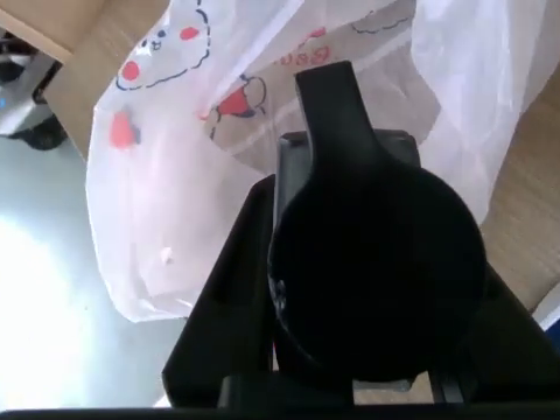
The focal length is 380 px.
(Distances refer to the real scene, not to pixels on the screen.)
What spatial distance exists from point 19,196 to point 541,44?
2.088 meters

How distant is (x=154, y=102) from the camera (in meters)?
0.246

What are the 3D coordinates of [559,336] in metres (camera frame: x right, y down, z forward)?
(0.118, 0.053, 0.151)

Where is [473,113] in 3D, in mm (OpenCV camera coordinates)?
(110, -55, 207)

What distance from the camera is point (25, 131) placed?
5.262ft

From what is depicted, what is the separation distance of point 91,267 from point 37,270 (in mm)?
304

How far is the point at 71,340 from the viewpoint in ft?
4.738

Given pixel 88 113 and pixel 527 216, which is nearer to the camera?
pixel 527 216

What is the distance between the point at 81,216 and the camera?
1590mm

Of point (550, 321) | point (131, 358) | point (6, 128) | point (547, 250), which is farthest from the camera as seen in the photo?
point (6, 128)

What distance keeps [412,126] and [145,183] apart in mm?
189

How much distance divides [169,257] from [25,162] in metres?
1.939

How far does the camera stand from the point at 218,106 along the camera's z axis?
1.104 ft

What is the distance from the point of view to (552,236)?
0.686 ft

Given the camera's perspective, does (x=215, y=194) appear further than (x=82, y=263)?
No

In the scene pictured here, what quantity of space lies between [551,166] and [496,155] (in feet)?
0.181

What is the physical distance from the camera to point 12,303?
5.351ft

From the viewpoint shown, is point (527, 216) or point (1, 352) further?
point (1, 352)

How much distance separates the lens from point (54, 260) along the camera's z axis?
1.593 meters

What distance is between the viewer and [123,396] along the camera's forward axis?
1283mm

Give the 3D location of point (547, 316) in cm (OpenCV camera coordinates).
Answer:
(12.1, 4.8, 16.2)

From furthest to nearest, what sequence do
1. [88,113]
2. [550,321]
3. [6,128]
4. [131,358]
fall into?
[6,128] → [131,358] → [88,113] → [550,321]

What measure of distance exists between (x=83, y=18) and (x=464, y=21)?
0.469 meters
